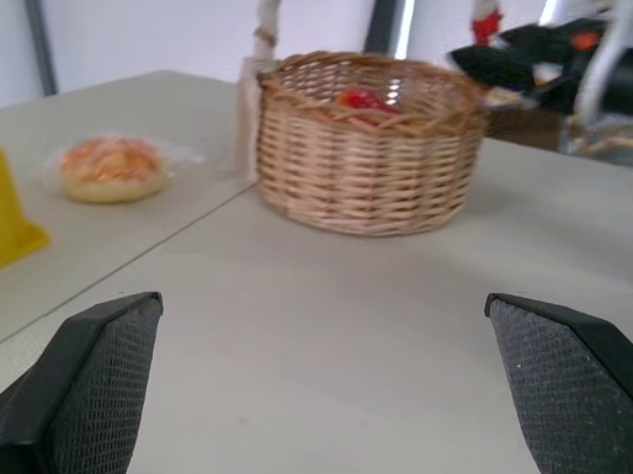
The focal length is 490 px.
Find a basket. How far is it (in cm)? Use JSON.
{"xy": [342, 169], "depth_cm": 38.4}
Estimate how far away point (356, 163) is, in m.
0.380
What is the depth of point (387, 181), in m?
0.384
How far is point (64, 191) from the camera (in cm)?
44.9
